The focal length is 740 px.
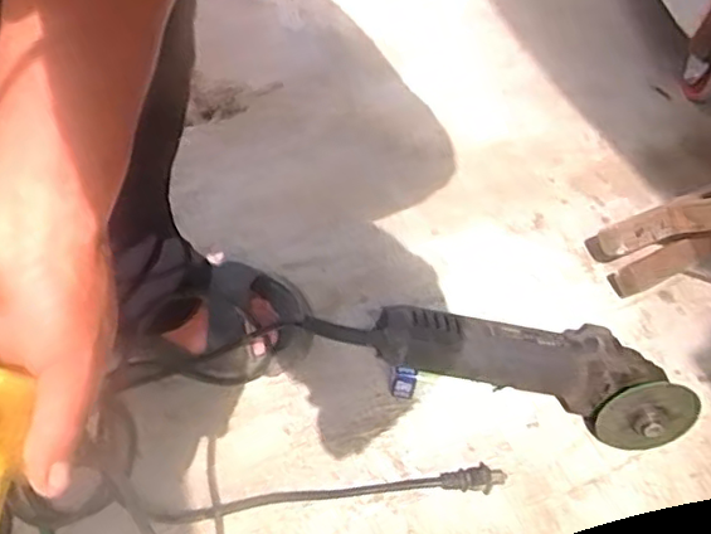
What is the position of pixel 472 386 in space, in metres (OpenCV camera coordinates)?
(0.115, 0.117, 0.729)

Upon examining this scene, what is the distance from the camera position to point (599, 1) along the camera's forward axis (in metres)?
1.217

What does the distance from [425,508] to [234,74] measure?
2.152 feet

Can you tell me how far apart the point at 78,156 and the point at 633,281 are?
628 mm

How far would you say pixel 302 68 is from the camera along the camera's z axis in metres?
1.021

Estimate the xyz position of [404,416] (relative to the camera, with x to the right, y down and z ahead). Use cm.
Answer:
(4.7, 14.3, 71.1)

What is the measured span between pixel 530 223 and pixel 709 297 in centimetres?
20.9

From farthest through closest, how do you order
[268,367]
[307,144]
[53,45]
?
[307,144] > [268,367] > [53,45]

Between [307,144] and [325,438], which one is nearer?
[325,438]

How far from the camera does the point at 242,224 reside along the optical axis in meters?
0.851

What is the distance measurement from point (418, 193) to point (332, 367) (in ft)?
0.831

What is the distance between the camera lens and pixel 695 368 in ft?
2.522

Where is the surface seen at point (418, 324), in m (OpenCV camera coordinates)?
(0.055, 0.050, 0.649)

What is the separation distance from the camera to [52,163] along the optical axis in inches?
12.49

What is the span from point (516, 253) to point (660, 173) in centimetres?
26.0

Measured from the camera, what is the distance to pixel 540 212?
0.876m

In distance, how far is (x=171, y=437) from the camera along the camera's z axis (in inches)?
27.70

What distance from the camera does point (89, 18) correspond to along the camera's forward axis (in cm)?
30.7

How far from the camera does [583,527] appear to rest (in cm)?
65.6

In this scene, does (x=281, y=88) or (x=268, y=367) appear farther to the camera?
(x=281, y=88)

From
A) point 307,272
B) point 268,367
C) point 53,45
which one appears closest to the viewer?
point 53,45

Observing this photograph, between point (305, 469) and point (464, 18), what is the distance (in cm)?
74.2

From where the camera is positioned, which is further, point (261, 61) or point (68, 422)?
point (261, 61)
